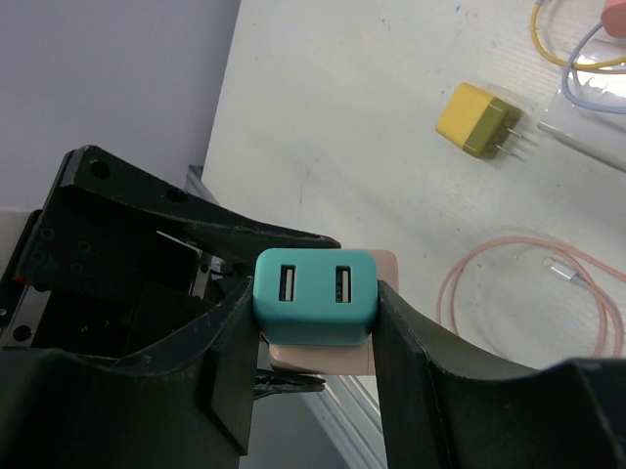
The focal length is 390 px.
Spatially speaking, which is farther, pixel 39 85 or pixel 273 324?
pixel 39 85

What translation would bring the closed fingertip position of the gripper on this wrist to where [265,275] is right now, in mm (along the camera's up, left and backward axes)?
(7, 17, 24)

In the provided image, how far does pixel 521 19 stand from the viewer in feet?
0.875

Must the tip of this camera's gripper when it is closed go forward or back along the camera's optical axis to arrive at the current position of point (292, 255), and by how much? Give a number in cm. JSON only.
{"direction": "back", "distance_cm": 2.1}

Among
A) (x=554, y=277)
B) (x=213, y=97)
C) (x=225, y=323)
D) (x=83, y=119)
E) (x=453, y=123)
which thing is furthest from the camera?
(x=213, y=97)

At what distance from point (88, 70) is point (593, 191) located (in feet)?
1.975

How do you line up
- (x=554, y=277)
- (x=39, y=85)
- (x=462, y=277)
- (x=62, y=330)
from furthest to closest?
1. (x=39, y=85)
2. (x=462, y=277)
3. (x=554, y=277)
4. (x=62, y=330)

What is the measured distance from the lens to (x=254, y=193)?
54.4 cm

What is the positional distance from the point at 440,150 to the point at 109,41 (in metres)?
0.474

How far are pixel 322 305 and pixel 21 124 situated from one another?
1.947 feet

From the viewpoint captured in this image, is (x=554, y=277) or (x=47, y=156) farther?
(x=47, y=156)

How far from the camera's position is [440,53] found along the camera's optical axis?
1.033 feet

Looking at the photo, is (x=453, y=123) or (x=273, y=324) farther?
(x=453, y=123)

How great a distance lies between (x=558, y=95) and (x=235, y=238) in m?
0.208

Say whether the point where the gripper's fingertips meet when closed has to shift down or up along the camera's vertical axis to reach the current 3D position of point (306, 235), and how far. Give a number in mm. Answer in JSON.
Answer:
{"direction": "up", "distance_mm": 20}

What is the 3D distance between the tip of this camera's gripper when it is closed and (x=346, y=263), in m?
0.026

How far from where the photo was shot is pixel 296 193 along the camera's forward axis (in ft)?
1.550

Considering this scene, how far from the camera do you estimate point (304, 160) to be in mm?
456

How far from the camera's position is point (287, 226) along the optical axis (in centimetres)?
49.4

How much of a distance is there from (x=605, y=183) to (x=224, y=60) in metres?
0.566

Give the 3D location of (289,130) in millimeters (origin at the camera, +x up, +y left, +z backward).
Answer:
(136, 39, -475)

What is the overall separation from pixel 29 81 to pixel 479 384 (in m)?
0.637

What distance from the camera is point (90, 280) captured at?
0.165 meters

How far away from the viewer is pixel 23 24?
1.504 ft

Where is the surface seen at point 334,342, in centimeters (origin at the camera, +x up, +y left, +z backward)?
(-3.5, -0.5, -13.3)

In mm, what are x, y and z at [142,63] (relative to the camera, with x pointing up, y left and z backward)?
(257, 260, -554)

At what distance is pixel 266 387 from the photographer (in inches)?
6.31
